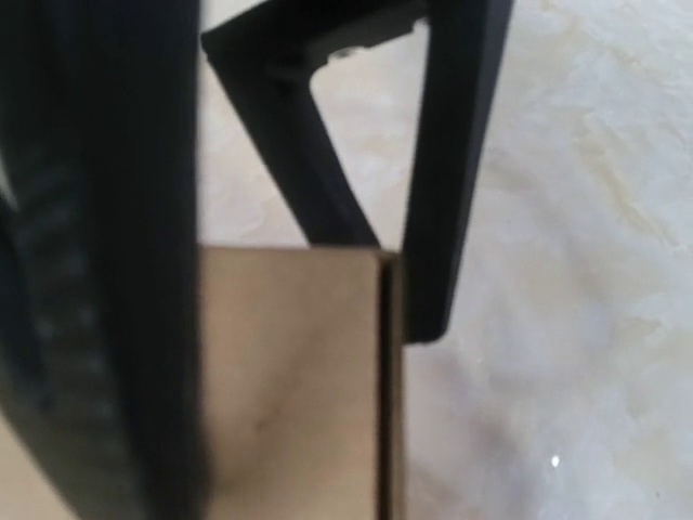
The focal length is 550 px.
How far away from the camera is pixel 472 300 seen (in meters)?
0.19

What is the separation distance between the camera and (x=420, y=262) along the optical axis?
9.4cm

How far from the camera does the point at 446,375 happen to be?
0.568 feet

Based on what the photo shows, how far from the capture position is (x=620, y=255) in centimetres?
19.8

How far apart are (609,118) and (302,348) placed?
229mm

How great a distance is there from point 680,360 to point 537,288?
0.189ft

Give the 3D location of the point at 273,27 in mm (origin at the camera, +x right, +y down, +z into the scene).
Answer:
(-13, -46, 103)

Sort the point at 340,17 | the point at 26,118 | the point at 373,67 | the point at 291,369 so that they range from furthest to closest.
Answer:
the point at 373,67, the point at 340,17, the point at 291,369, the point at 26,118

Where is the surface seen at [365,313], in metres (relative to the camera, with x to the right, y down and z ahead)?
(0.003, 0.007, 0.068)

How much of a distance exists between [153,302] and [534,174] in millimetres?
209

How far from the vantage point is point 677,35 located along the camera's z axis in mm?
280

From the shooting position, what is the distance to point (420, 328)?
0.318 ft

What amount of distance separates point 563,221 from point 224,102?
0.15 meters

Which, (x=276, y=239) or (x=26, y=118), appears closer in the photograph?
(x=26, y=118)

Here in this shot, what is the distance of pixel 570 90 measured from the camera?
24.8cm

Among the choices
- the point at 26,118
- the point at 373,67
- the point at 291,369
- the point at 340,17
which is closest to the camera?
the point at 26,118

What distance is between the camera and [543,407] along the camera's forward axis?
167 millimetres

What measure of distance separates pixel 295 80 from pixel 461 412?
112 millimetres

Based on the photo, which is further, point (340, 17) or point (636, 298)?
point (636, 298)

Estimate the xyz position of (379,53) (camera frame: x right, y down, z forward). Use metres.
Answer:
(0.019, -0.101, 0.260)

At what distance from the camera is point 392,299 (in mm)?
74
